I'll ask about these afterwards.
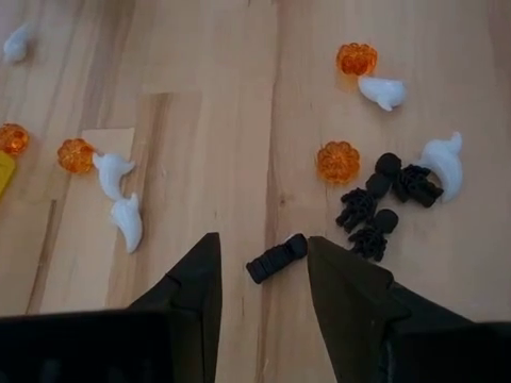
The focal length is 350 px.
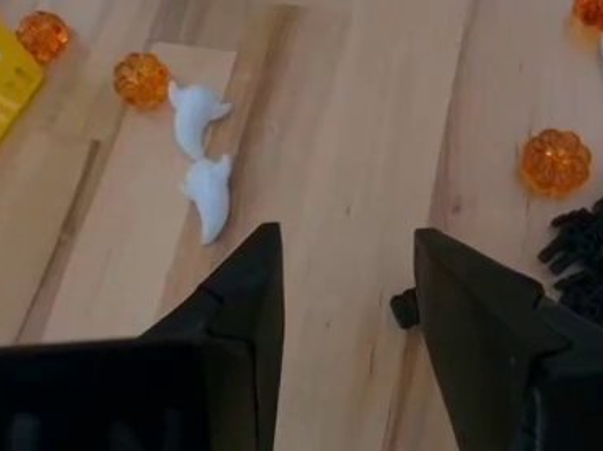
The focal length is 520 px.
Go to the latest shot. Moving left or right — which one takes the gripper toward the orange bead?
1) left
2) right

2

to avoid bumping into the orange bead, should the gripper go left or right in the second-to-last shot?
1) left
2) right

1

